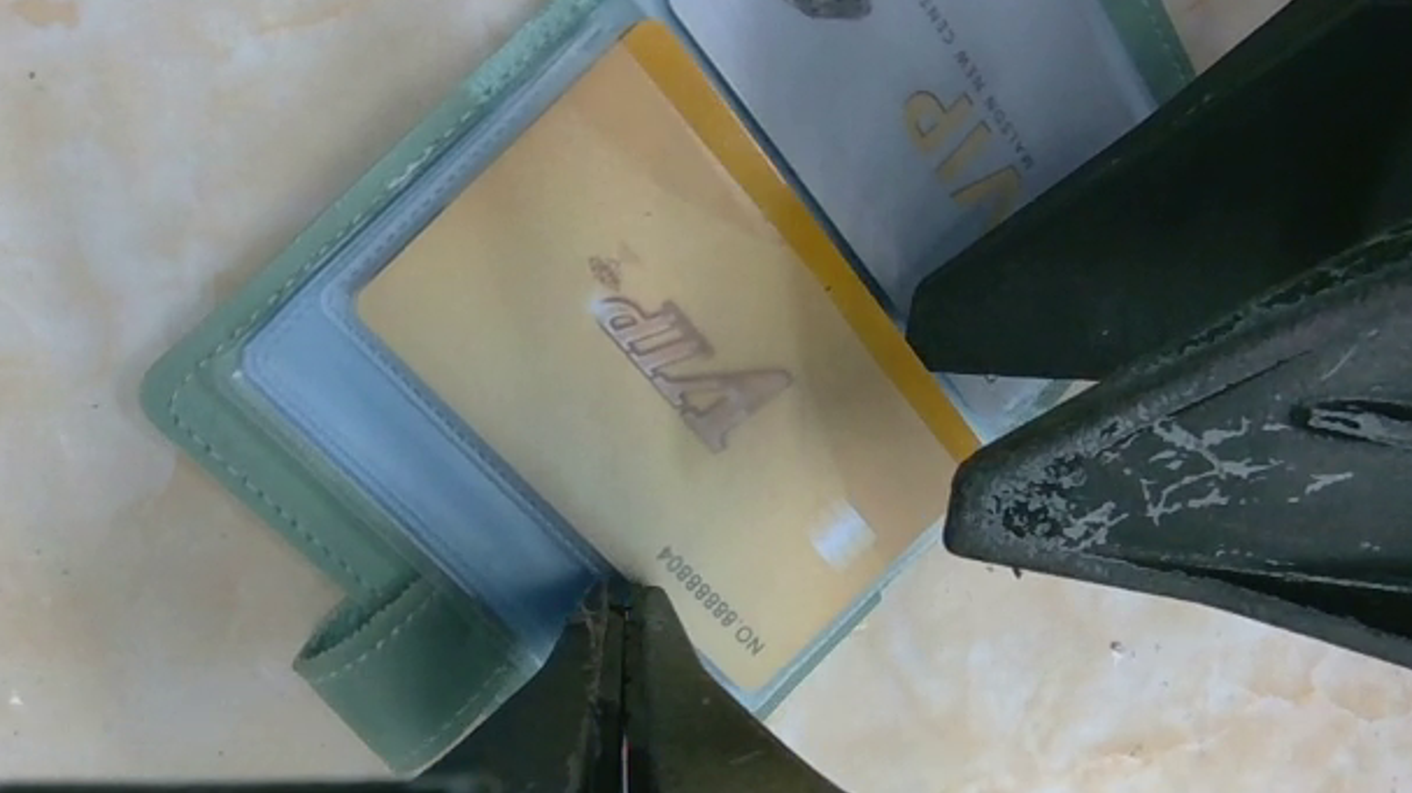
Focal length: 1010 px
Vertical direction in the photo, the white VIP card at pixel (929, 63) to the gold card at pixel (650, 389): down.
The side of the image the gold card at pixel (650, 389) must move toward to reach the white VIP card at pixel (929, 63) is the right.
